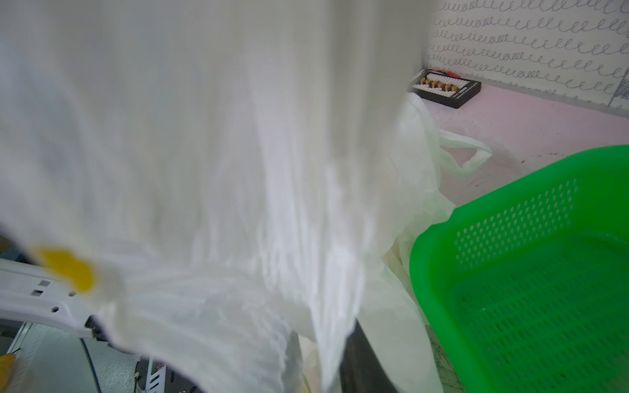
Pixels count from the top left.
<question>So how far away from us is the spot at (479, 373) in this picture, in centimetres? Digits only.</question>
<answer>16.1</answer>
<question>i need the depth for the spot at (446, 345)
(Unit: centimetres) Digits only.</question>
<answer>17.8</answer>
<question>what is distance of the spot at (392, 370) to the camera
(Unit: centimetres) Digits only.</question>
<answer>14.2</answer>
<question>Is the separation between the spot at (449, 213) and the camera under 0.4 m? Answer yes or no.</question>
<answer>Yes</answer>
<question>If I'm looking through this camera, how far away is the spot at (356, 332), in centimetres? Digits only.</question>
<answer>7.5</answer>
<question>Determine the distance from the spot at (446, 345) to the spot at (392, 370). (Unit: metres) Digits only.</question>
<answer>0.067</answer>
